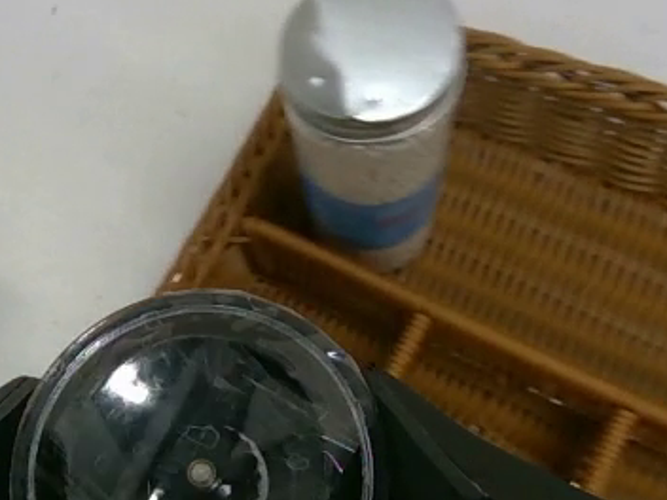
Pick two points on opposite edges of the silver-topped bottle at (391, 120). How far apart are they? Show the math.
True size ≈ 5.3 cm
Edges: (288, 120), (450, 120)
Size in the image = 450 − 288 = 162 px
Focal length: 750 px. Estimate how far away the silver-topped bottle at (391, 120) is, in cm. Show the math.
Depth = focal length × true size ÷ size in the image = 750 × 5.3 ÷ 162 = 24.5 cm
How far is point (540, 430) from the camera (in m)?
0.328
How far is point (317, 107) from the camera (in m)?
0.233
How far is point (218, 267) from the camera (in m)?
0.338
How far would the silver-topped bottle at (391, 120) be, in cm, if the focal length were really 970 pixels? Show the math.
Depth = focal length × true size ÷ size in the image = 970 × 5.3 ÷ 162 = 31.7 cm
